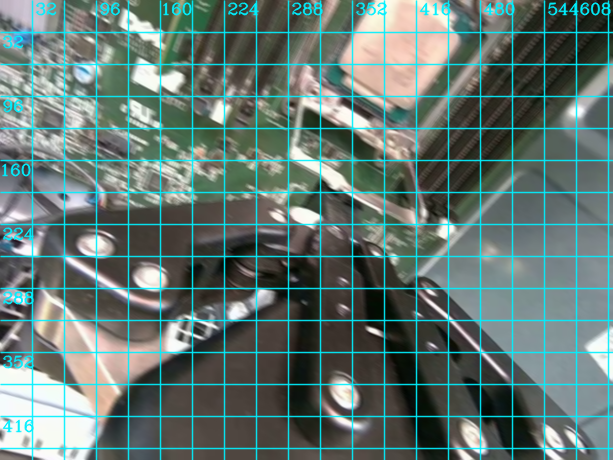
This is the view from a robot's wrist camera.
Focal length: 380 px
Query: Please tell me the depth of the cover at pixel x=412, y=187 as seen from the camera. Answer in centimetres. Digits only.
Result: 19.7
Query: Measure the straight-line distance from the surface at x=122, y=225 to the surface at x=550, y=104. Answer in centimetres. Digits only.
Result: 20.4
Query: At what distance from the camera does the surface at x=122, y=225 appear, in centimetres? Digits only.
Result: 7.7
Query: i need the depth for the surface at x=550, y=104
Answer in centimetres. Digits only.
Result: 18.8
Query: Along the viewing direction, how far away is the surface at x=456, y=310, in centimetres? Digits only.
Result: 11.4
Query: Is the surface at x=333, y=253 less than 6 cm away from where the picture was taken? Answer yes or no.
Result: no
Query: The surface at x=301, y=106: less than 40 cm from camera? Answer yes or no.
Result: yes
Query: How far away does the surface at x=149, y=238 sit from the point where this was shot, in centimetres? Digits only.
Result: 7.8
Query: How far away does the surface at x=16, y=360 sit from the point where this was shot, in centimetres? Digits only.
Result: 18.6
